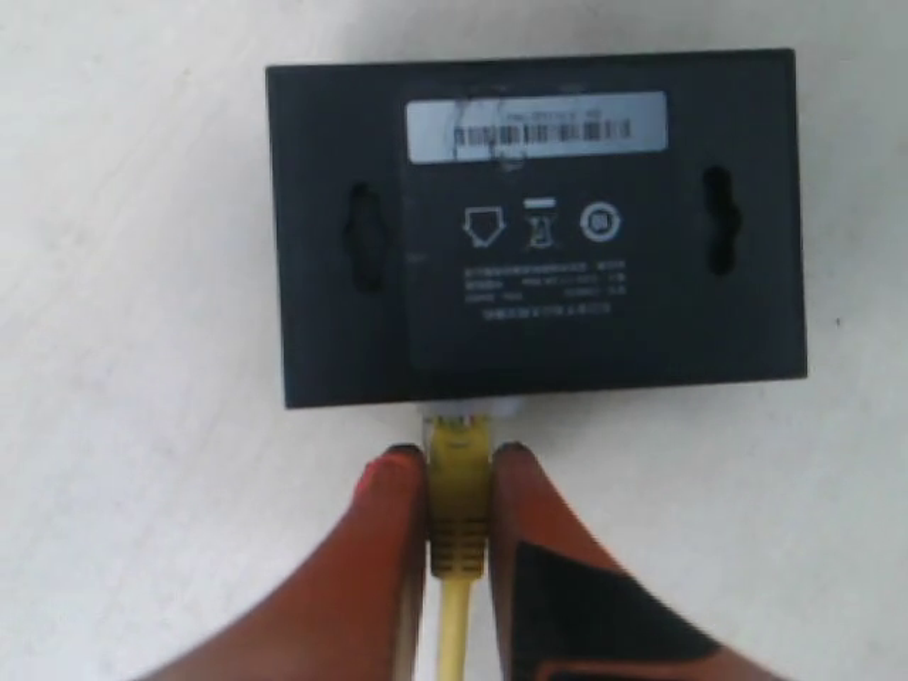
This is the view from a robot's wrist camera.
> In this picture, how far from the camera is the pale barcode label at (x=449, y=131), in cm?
Approximately 9.7 centimetres.
